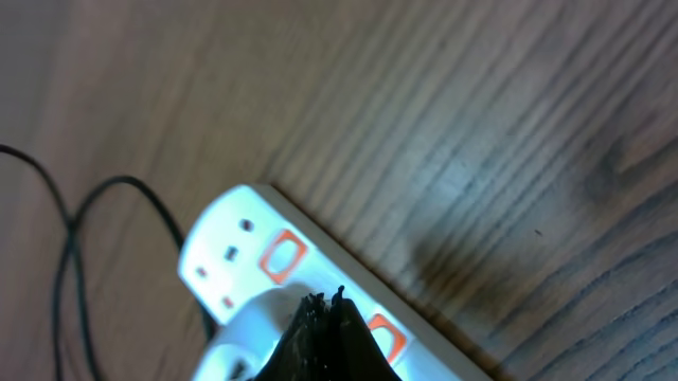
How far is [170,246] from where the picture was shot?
22.8cm

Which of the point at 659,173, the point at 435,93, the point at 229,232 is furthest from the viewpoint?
the point at 229,232

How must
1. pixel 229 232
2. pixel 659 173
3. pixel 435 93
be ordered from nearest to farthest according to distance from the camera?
pixel 659 173 < pixel 435 93 < pixel 229 232

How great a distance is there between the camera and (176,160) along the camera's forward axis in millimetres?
222

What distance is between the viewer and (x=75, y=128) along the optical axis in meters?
0.28

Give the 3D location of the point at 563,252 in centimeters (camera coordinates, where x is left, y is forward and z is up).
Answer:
(-8.1, 12.1, -2.3)

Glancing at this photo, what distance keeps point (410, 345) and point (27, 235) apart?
392 millimetres

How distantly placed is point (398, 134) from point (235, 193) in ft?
0.27

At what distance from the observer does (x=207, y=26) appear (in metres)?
0.20

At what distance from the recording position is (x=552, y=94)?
12.2cm

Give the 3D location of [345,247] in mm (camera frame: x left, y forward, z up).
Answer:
(-5, 164, -28)

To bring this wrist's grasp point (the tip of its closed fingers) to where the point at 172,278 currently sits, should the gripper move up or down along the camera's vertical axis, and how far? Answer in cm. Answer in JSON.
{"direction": "down", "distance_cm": 2.5}

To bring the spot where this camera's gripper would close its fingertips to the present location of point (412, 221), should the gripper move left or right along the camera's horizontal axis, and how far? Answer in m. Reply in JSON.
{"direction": "right", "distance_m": 0.033}

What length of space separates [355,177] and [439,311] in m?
0.07

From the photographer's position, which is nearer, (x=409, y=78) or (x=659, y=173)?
(x=659, y=173)

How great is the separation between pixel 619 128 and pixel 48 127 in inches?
15.98

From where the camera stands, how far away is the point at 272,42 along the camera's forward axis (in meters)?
0.18

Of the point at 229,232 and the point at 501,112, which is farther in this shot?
the point at 229,232

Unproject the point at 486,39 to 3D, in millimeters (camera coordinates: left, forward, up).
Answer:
(-58, 132, 58)

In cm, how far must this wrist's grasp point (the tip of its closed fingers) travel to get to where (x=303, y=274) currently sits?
5.5

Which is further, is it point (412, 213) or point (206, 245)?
point (206, 245)

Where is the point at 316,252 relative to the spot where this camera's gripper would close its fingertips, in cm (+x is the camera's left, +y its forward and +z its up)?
(0.8, 5.5, 0.7)

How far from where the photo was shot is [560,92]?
0.12 m

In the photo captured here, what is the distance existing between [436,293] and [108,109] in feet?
0.87

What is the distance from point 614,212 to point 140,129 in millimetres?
268

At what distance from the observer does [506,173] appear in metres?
0.13

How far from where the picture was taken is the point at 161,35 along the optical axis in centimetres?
22.6
